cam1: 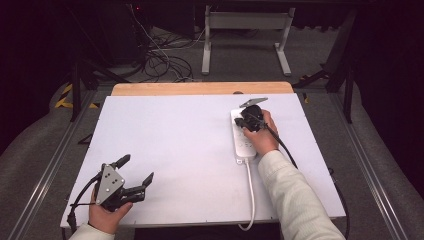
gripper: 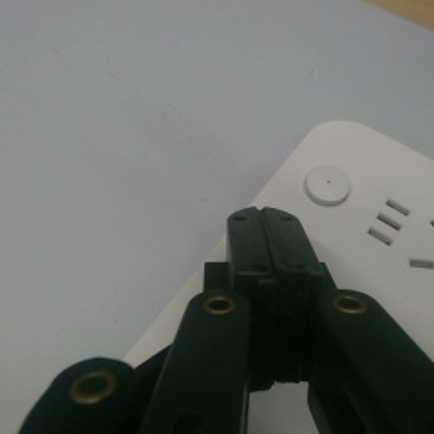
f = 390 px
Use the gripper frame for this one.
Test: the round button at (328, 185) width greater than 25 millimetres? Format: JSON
{"result": false}
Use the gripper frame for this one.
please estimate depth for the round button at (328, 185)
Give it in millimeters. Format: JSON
{"result_mm": 126}
